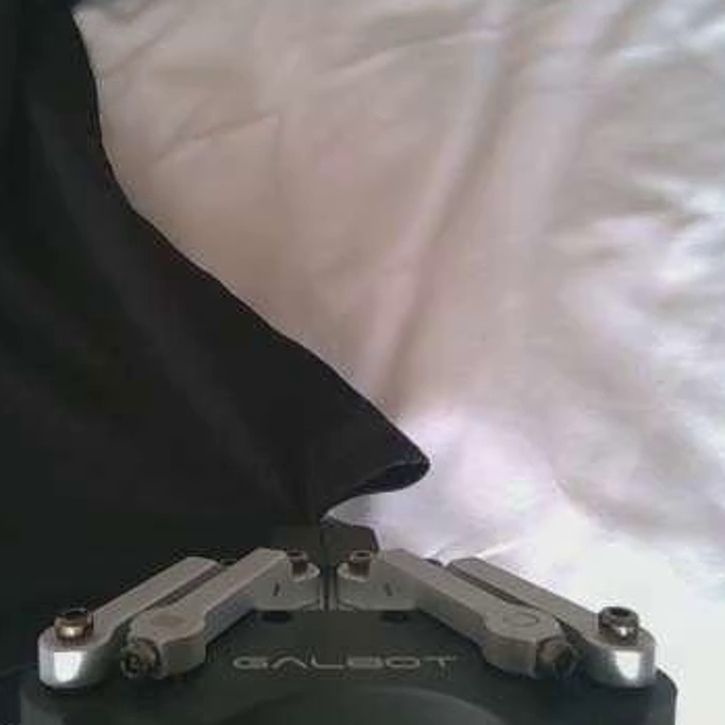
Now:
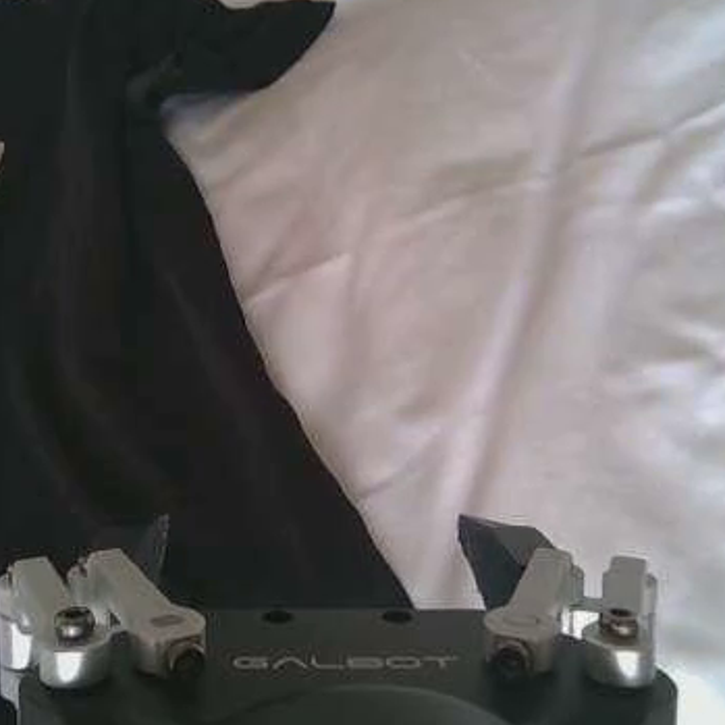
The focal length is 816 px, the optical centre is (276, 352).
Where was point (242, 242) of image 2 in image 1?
[158, 103]
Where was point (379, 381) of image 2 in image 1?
[299, 244]
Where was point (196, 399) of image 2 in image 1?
[96, 271]
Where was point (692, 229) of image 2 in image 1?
[659, 74]
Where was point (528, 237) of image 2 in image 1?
[474, 87]
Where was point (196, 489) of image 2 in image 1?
[88, 365]
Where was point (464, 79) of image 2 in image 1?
out of view
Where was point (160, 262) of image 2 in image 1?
[67, 129]
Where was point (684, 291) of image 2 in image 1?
[647, 140]
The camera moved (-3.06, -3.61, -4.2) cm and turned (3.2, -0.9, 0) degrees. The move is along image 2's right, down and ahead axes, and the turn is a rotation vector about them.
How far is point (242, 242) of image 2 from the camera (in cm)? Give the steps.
Match in image 1: (158, 103)
Lens distortion: small
With the camera's turn undone = (158, 103) rotated by (-3.2, 0.9, 0) degrees = (173, 153)
Disparity in y = 153 − 242 = -89 px
Pixels from centre = 153 − 352 = -199 px
Depth = (focal length × move down − pixels from centre × move ahead) / disparity = (816 × (-3.61) − (-199) × (-4.2)) / (-89) = (-2945.76 − 835.8) / (-89) = -3781.56 / (-89) = 42.5 cm
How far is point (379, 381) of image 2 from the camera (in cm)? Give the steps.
Match in image 1: (299, 244)
Lens distortion: small
With the camera's turn undone = (299, 244) rotated by (-3.2, 0.9, 0) degrees = (312, 290)
Disparity in y = 290 − 381 = -91 px
Pixels from centre = 290 − 352 = -62 px
Depth = (focal length × move down − pixels from centre × move ahead) / disparity = (816 × (-3.61) − (-62) × (-4.2)) / (-91) = (-2945.76 − 260.4) / (-91) = -3206.16 / (-91) = 35.2 cm
